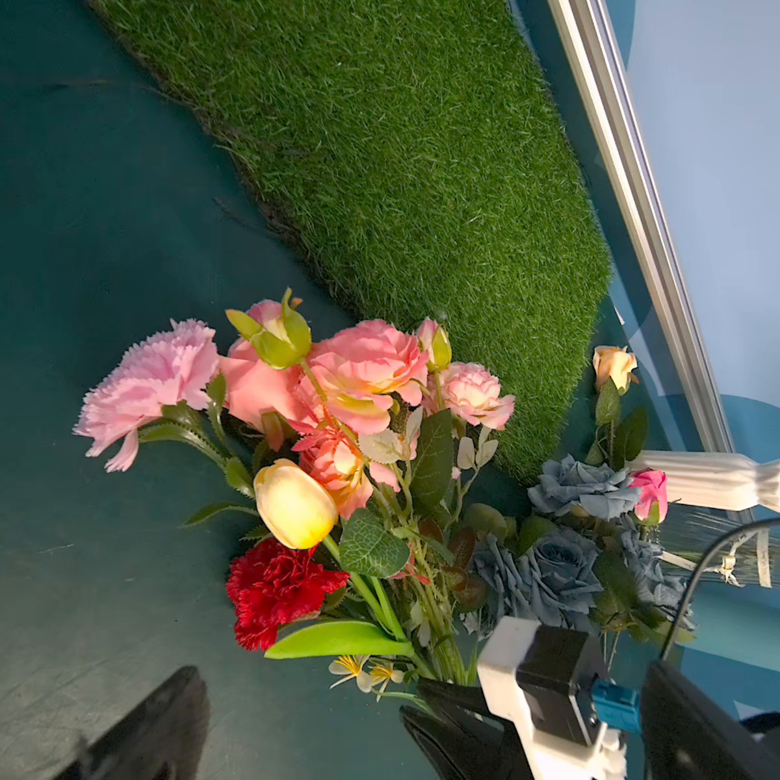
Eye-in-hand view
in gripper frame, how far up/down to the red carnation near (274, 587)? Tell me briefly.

Shift 83 mm down.

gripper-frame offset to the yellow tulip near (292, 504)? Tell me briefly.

Shift 61 mm left, 36 mm down and 102 mm forward.

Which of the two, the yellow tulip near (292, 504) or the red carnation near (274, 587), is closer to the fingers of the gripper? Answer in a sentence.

Between the yellow tulip near (292, 504) and the red carnation near (274, 587), my fingertips are closest to the yellow tulip.

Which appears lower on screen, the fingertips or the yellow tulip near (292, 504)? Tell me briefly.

In the picture, the fingertips appear lower than the yellow tulip near (292, 504).

